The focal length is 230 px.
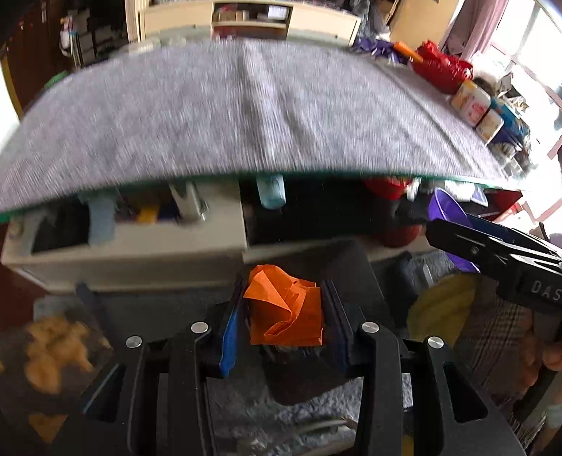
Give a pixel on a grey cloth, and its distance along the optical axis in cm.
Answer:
(249, 115), 19.1 cm

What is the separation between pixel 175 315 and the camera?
0.431 m

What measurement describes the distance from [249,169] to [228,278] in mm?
314

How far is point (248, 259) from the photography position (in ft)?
1.069

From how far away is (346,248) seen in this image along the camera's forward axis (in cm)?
32.0

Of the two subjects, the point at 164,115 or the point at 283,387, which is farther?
the point at 283,387

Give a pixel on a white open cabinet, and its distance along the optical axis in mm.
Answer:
(132,249), 267 mm

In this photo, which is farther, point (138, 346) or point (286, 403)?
point (286, 403)

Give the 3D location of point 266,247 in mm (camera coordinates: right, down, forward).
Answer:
(-20, 28, 325)

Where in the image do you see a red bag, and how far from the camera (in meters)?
(442, 67), 0.360 meters

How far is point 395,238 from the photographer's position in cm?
46.5

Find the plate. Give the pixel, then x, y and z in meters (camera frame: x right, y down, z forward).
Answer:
[449,213], at (0.144, -0.013, 0.153)

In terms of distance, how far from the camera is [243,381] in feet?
1.271

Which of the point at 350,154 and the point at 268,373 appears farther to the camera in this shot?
the point at 268,373

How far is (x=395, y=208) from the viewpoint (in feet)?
1.323

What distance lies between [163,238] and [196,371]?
276 millimetres

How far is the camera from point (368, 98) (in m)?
0.263

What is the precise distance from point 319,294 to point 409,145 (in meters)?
0.214

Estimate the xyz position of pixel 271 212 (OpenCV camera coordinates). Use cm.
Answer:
(-1.5, -2.4, 34.7)

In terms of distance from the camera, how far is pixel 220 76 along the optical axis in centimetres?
23.3

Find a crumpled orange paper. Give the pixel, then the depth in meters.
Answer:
(285, 311), 0.103 meters

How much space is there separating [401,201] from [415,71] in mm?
415
